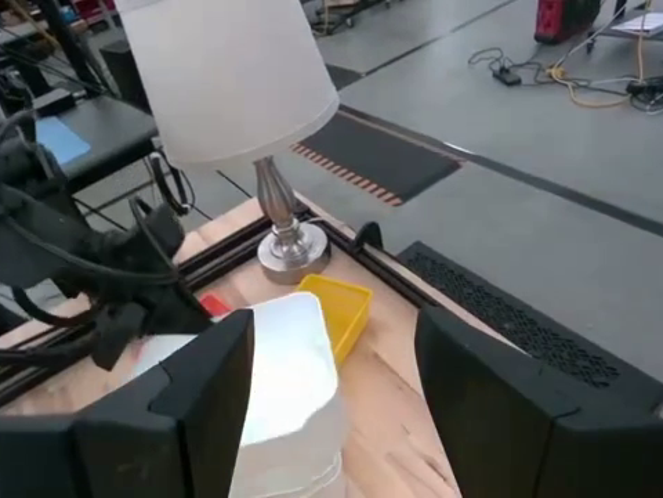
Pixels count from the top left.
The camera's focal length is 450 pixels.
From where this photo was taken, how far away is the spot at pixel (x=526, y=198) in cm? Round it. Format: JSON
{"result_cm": 222}
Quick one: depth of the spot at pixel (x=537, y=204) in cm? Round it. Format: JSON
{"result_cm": 217}
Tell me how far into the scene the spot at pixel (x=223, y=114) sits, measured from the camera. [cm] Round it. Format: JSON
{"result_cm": 54}
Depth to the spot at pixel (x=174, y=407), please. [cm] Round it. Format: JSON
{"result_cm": 6}
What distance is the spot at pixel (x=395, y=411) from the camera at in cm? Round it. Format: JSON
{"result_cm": 57}
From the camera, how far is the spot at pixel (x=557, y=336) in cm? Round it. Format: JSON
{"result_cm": 93}
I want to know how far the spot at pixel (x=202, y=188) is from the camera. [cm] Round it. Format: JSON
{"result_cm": 269}
